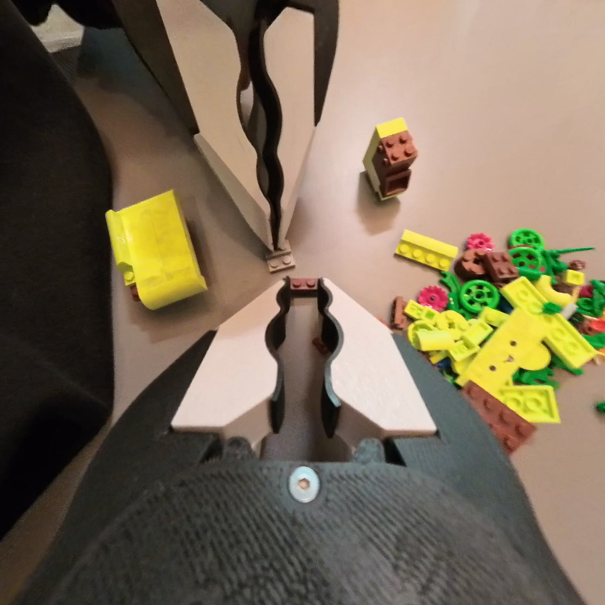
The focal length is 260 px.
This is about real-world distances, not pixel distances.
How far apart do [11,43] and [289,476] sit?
245 millimetres

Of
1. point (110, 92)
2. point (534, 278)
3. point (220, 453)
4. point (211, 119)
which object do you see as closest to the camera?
point (220, 453)

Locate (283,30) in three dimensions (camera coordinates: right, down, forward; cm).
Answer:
(-0.8, -11.5, 11.1)

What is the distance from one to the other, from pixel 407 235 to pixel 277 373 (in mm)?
121

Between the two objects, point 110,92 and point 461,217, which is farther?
point 110,92

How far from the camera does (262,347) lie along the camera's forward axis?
8.7 cm

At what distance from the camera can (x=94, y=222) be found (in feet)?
0.535

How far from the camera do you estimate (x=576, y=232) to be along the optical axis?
0.519ft

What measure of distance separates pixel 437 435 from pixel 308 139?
5.42 inches

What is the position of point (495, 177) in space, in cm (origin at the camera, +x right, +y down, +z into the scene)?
(12.9, -8.3, 17.3)

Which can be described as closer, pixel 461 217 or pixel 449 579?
pixel 449 579

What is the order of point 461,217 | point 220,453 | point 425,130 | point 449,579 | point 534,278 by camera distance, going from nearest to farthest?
point 449,579 → point 220,453 → point 534,278 → point 461,217 → point 425,130

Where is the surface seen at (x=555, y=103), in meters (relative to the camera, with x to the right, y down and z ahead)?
(0.182, -0.143, 0.186)

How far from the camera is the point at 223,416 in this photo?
0.066 meters

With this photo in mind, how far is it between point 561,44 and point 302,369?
0.316 m

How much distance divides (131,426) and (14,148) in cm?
17.5

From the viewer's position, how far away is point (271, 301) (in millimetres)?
110

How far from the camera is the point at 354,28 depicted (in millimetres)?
220

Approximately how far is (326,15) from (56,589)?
0.634 feet

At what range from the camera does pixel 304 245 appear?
0.167 meters

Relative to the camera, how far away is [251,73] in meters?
0.123

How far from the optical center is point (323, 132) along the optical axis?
0.192m
